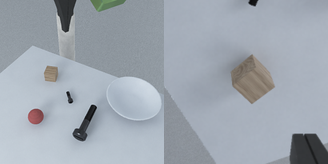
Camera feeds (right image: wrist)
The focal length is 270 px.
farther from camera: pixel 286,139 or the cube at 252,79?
pixel 286,139
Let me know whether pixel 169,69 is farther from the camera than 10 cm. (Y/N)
Y
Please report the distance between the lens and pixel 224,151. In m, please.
~0.431 m
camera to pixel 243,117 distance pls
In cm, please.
~40.0 cm
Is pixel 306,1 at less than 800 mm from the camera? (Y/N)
Y
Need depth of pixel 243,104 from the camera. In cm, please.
~38.8 cm
